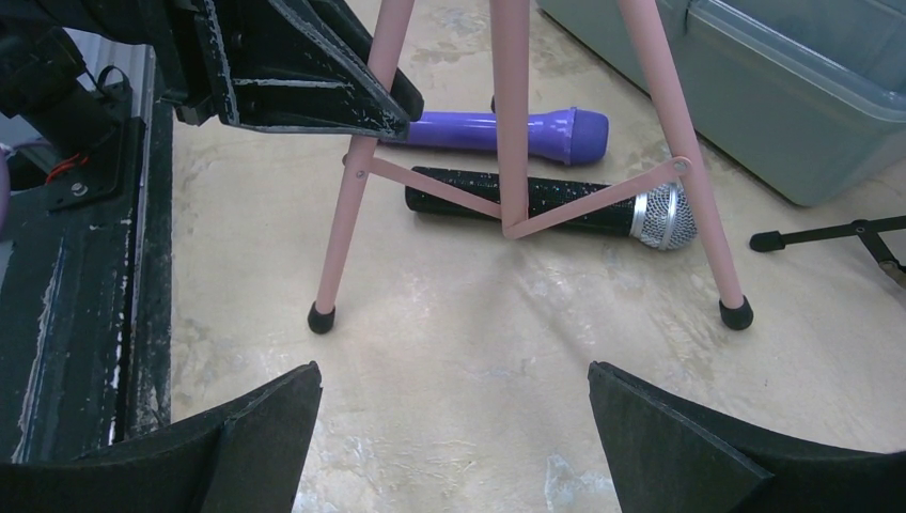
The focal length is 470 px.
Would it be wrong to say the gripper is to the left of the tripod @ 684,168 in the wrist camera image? no
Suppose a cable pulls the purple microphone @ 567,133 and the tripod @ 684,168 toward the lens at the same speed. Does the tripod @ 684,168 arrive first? yes
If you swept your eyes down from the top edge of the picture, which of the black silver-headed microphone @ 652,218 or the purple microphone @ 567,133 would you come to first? the purple microphone
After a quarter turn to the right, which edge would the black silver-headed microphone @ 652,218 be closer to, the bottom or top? bottom
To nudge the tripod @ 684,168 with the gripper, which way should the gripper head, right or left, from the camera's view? right
